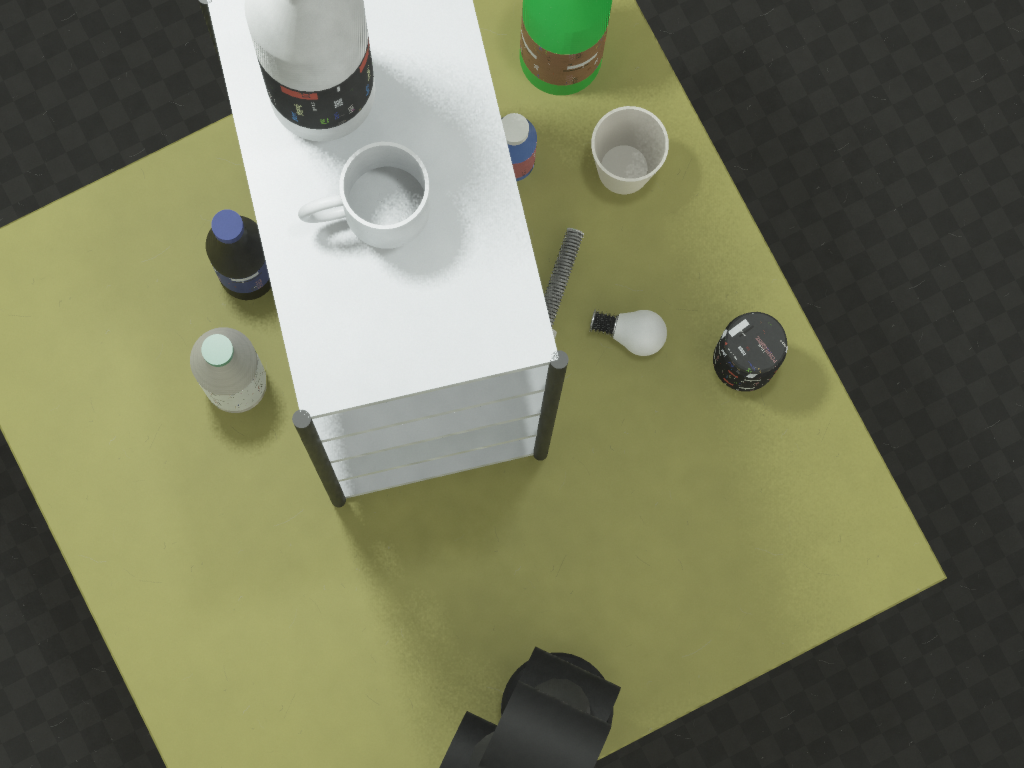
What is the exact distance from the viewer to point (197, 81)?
3466mm

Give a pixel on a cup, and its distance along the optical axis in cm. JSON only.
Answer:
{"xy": [628, 148], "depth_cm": 275.9}

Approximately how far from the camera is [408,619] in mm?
2683

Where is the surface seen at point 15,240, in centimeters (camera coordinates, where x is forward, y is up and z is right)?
(273.8, 15.0, -52.0)

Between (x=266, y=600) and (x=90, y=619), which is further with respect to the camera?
(x=90, y=619)

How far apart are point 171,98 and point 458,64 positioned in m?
1.366

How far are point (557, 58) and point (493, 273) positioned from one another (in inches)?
21.85

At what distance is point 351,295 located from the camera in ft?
6.994

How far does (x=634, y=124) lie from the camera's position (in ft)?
8.854

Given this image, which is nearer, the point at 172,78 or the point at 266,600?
the point at 266,600

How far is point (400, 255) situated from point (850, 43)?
4.909ft

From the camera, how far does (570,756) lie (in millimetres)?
2330

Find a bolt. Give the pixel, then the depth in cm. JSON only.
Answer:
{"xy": [562, 272], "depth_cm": 271.7}

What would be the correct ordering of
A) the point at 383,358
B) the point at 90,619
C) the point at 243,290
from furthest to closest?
the point at 90,619, the point at 243,290, the point at 383,358

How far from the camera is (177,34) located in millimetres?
3476

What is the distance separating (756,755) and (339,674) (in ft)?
2.773

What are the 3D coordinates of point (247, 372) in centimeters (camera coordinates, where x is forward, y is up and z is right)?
(257.0, 1.1, -26.0)

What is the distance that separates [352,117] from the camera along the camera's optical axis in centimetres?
211.2

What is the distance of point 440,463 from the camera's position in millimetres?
2693
